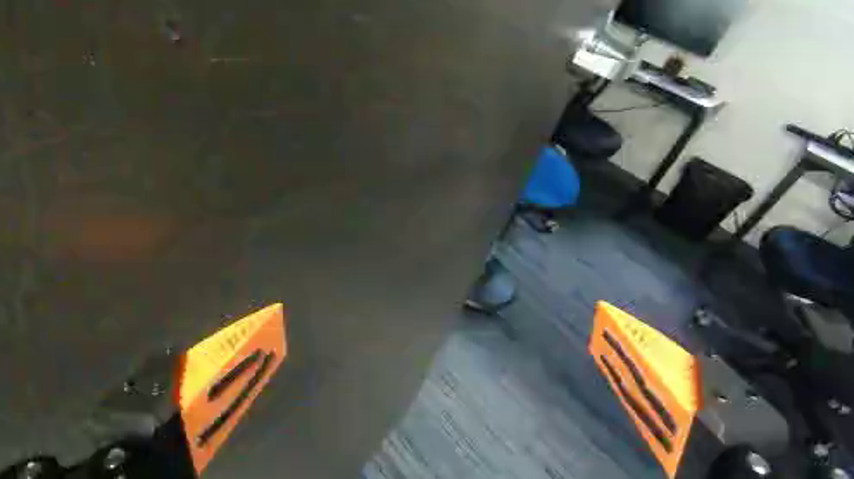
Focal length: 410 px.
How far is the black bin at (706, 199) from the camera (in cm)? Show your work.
True span ≈ 42.0 cm
Edge pixels: (684, 235), (724, 171)
Span in pixels = √((724 − 684)² + (235 − 171)²) = 75 px
Distance from the camera = focal length × true span / span in pixels = 410 × 42.0 / 75 = 229.6 cm
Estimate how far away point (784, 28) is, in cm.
213.1
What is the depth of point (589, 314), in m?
1.643
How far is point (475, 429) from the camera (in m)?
1.123
